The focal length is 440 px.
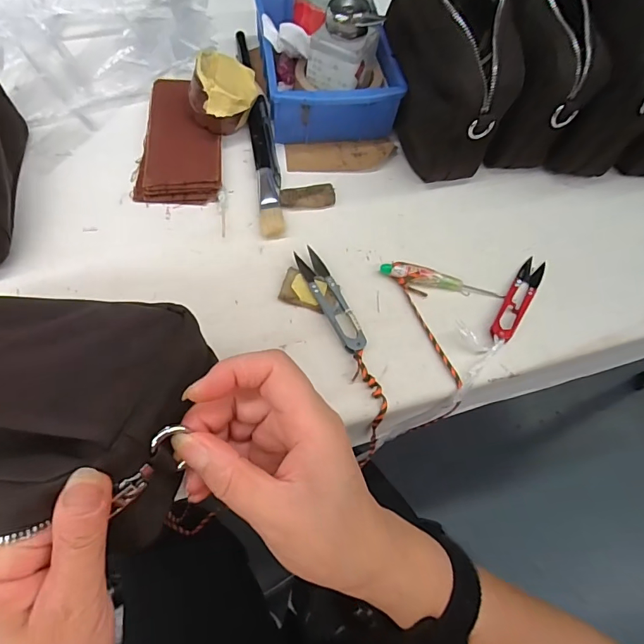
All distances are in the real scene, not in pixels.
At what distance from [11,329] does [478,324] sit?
1.103 ft

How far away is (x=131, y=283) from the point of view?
14.65 inches

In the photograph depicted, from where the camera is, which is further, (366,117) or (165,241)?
(366,117)

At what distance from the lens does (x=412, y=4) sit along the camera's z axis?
397 millimetres

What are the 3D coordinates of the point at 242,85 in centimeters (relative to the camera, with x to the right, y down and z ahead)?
(-7.7, -22.8, 41.9)

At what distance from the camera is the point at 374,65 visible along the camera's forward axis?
452 mm

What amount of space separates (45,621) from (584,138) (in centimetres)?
51.8

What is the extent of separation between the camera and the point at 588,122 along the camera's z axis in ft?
1.334

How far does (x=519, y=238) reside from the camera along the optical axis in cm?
42.5

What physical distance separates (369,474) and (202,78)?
0.474 m

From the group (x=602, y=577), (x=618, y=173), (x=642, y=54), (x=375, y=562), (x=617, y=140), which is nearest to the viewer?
(x=375, y=562)

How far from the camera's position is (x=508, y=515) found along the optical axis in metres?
1.278

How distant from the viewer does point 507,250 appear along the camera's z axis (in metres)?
0.419

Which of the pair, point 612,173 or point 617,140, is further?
point 612,173

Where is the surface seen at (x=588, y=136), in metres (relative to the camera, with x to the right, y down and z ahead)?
(0.244, -0.170, 0.418)

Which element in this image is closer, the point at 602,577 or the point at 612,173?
the point at 612,173

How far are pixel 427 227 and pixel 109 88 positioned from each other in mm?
364

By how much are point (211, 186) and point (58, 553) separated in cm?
31.8

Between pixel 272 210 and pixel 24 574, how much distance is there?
1.031 feet

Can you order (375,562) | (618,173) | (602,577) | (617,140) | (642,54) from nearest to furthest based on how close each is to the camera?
(375,562) → (642,54) → (617,140) → (618,173) → (602,577)

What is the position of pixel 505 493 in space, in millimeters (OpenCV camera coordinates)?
(515, 481, 1284)

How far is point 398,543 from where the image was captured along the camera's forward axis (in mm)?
232

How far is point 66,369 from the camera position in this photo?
8.73 inches
